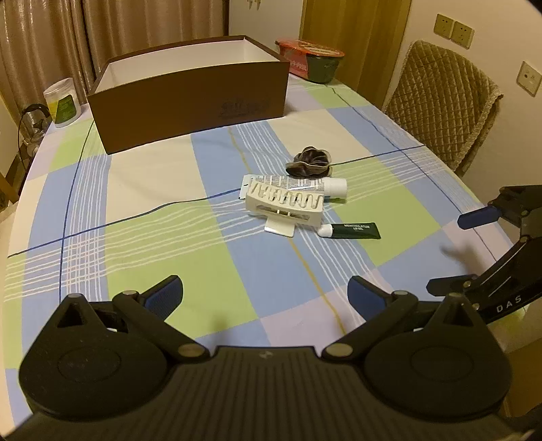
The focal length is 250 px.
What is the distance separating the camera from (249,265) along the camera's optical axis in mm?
265

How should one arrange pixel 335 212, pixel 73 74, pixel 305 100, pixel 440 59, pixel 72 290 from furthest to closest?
1. pixel 73 74
2. pixel 440 59
3. pixel 305 100
4. pixel 335 212
5. pixel 72 290

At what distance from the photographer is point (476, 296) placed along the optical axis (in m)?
0.136

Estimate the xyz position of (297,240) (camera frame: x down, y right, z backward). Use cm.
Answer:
(2.7, 3.6, -28.9)

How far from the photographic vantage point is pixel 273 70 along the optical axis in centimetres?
37.9

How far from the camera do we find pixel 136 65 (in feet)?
1.493

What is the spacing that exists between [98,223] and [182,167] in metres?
0.148

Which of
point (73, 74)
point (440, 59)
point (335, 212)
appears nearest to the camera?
point (335, 212)

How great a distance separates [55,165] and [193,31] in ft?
4.044

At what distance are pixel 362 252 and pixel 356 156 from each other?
0.194m

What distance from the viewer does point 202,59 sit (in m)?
0.517

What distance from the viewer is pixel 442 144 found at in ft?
2.363

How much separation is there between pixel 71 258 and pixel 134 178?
152 millimetres

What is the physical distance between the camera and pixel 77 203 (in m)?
0.300

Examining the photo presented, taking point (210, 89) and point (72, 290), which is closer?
point (72, 290)

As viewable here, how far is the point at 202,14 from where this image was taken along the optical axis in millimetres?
1047

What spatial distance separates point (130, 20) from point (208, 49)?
0.982 meters

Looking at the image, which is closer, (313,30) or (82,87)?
(313,30)

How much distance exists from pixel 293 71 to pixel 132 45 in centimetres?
108.8

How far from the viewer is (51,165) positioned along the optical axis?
13.71 inches

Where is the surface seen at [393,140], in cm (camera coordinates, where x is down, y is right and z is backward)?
(-15.5, 25.9, -45.2)

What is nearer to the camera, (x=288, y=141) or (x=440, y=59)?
(x=288, y=141)

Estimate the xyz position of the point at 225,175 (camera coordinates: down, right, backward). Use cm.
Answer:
(-5.8, -5.8, -35.2)
